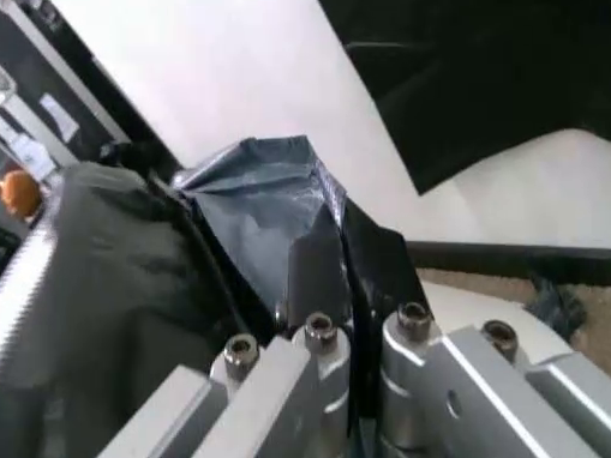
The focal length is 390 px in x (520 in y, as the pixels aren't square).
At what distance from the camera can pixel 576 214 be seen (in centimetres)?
42.6

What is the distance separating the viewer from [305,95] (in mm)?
548

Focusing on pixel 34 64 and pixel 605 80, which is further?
pixel 34 64

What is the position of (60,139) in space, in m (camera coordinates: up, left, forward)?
(0.196, 0.718, 1.116)

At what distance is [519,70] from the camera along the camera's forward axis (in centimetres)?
32.5

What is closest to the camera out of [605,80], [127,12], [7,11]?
[605,80]

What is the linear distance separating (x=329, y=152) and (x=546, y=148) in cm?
29.7

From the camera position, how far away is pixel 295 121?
0.599 m

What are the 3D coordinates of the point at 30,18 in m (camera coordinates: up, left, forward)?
(0.434, 0.757, 1.040)

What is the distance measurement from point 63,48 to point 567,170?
1.248 meters

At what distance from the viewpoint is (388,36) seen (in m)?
0.364

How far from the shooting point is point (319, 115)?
22.02 inches

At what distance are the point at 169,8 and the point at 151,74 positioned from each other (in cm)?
18.8

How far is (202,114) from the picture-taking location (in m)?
0.745

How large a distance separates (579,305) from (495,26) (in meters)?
0.330

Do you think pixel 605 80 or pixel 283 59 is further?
pixel 283 59

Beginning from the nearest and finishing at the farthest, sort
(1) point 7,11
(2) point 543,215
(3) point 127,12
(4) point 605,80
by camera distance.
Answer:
(4) point 605,80, (2) point 543,215, (3) point 127,12, (1) point 7,11

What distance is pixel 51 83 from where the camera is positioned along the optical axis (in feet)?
3.544

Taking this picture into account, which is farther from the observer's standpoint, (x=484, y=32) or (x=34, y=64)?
(x=34, y=64)

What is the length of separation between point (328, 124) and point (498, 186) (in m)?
0.232

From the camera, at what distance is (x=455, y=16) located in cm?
32.2

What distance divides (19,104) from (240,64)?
83.2 cm

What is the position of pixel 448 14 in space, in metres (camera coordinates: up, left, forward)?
(0.134, -0.119, 0.324)
